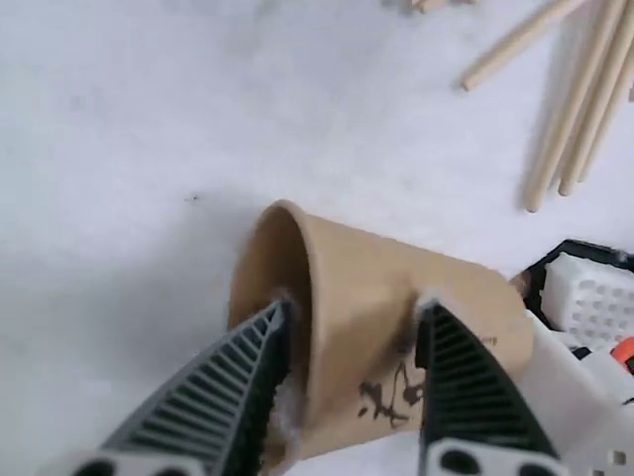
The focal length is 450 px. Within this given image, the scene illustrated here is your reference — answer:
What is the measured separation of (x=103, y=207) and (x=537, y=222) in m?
0.16

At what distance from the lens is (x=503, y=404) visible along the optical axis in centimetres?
8.7

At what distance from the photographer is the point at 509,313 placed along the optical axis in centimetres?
16.0

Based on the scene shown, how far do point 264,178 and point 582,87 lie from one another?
0.355ft

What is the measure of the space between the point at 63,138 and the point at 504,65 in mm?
130

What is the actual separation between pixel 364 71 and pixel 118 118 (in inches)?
2.74

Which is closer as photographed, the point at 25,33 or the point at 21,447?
the point at 25,33

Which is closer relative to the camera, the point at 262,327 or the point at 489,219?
the point at 262,327

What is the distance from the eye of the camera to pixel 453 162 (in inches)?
6.23

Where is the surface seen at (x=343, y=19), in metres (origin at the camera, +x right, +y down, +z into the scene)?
(0.010, -0.058, 0.122)

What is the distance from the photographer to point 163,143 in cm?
12.7

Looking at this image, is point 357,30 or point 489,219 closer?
point 357,30

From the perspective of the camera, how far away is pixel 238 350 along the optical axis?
0.348 feet

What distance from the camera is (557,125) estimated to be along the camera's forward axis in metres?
0.16

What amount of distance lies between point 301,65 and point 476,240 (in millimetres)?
103

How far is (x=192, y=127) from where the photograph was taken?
4.99 inches

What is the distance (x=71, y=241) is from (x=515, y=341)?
0.15 meters

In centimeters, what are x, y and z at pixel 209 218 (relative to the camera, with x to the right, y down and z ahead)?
(-3.1, -0.4, 14.3)

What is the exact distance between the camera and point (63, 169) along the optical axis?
0.403ft

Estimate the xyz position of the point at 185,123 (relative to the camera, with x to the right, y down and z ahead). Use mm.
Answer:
(-34, -30, 126)

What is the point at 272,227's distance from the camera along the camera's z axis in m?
0.15
